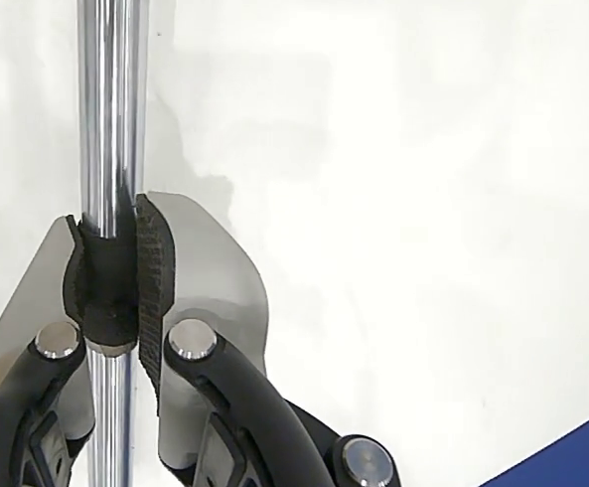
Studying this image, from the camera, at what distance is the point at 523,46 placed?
159 mm

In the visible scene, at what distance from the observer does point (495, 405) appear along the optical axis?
21.4cm

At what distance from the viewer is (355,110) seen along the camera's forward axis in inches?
6.01

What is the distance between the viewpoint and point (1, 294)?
0.476 feet

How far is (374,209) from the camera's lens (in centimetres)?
16.8

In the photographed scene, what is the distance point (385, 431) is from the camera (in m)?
0.206

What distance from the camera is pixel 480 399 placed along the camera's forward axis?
21.1cm
